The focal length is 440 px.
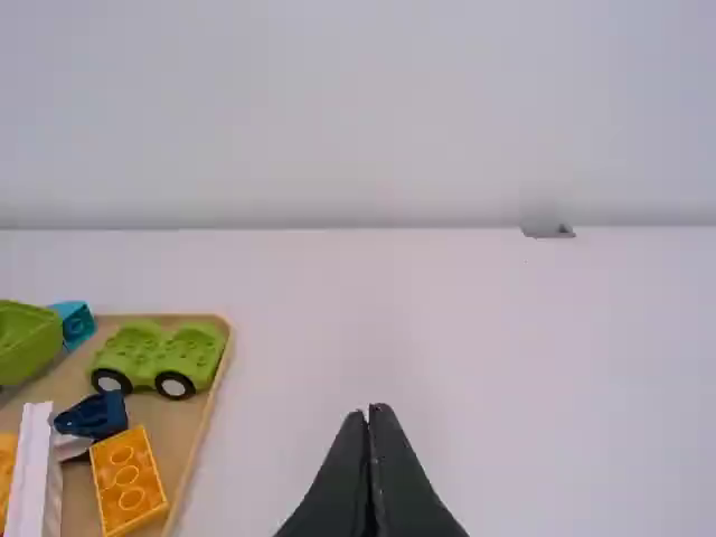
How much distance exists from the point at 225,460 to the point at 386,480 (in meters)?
0.265

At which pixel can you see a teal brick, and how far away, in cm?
(73,324), 36.7 cm

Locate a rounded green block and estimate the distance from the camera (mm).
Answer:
(28,340), 319 mm

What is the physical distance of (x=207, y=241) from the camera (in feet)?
1.769

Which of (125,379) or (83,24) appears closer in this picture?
(125,379)

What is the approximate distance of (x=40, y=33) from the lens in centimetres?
46.3

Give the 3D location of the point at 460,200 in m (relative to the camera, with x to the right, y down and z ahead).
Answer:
(0.123, -0.096, 0.582)

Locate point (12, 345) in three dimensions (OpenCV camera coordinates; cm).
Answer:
(-25.4, 5.2, 31.0)

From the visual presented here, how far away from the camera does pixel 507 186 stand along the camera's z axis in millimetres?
574

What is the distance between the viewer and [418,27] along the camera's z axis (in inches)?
18.64

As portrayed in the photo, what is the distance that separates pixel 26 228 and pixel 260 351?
0.434 meters

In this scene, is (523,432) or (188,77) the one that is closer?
(523,432)

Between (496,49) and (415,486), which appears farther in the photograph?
(496,49)

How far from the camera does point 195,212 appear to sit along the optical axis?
57.8cm

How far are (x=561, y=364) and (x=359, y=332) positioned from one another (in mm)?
174

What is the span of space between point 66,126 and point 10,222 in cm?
17.0

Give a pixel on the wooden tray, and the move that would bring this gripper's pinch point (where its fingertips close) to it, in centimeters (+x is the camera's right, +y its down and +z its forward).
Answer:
(168, 415), offset (-14.5, 6.9, 22.0)

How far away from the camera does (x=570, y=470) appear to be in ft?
0.937

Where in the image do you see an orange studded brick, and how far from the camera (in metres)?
(130,481), 0.249 metres

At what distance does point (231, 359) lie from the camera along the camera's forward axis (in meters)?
0.369

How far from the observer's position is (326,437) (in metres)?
0.306
